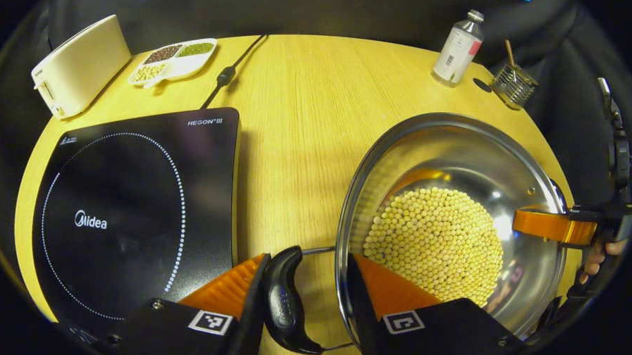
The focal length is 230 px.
Input: Depth to the steel pot at pixel 478,164, please.
Output: 197 mm
Input: distance camera point 443,266
Output: 179 mm
Input: How far from the camera would you say the black induction cooktop at pixel 132,210 is?
Output: 129 mm
Input: Depth check: which is nearer the camera, point 359,146 or point 168,244?
Output: point 168,244
Input: Compute the depth of point 306,197 in camera coordinates.
Output: 206 mm
Input: What distance is point 434,270 from the camera at?
Output: 176 mm
Input: Report the depth value at point 367,39.
Output: 397 mm
